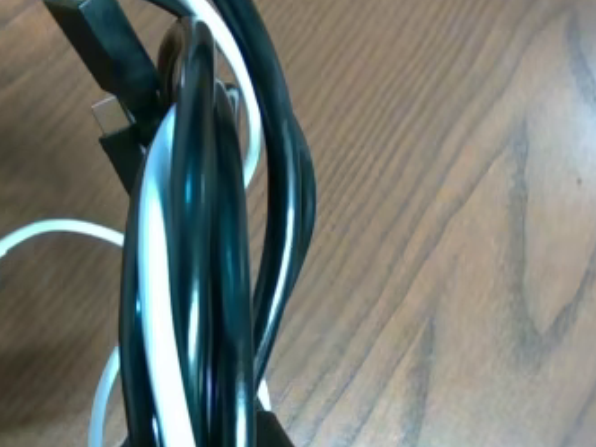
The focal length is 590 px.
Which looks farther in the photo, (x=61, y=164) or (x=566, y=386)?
(x=566, y=386)

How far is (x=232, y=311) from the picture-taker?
72mm

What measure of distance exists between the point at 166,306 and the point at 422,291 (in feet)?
0.619

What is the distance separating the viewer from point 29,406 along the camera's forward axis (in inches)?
6.81

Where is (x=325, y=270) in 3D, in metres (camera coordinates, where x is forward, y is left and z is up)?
(0.230, -0.010, -0.018)

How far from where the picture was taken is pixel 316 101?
10.09 inches

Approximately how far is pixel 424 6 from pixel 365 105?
0.238 feet

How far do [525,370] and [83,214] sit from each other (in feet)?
0.609

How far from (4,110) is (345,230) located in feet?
0.456

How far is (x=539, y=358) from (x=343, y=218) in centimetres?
10.0

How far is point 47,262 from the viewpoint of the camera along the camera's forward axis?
19.0 cm

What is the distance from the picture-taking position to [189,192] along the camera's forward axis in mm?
71

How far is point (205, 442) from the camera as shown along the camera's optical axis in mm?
68

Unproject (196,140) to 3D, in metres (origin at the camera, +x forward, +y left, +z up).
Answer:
(0.074, 0.013, 0.010)

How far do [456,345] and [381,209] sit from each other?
62 millimetres

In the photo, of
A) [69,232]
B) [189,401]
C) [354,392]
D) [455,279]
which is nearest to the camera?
[189,401]

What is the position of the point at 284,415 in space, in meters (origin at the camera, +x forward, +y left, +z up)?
(0.205, 0.005, -0.068)

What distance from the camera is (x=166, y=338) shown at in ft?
0.218

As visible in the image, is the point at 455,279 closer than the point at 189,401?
No

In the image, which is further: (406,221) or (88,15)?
(406,221)

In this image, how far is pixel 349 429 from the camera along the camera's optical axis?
212 mm

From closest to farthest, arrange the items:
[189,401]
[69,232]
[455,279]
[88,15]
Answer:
1. [189,401]
2. [88,15]
3. [69,232]
4. [455,279]

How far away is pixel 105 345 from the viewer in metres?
0.188
